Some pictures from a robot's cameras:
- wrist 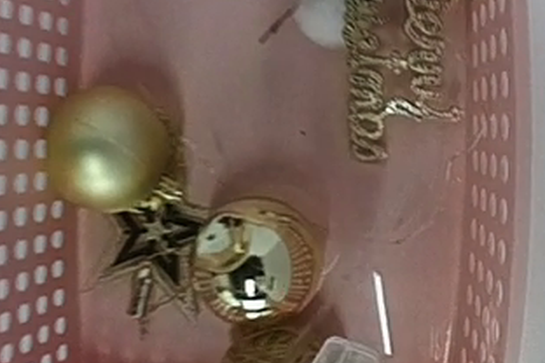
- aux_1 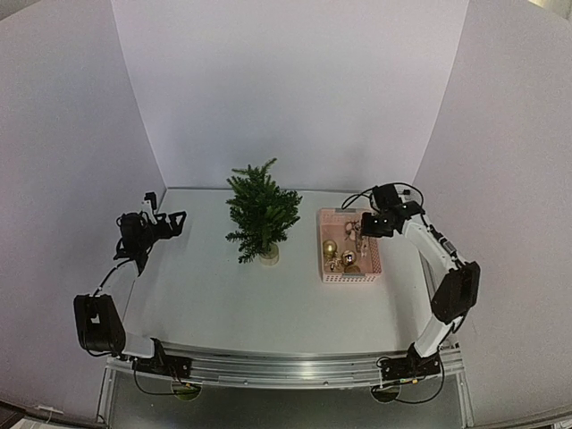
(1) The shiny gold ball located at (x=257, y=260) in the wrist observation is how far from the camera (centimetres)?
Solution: ~23.5 centimeters.
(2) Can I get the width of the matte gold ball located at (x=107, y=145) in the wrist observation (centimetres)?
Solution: ~5.6 centimeters.
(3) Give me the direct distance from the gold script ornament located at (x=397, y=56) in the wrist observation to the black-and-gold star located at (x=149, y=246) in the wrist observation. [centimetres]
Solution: ~14.9 centimeters.
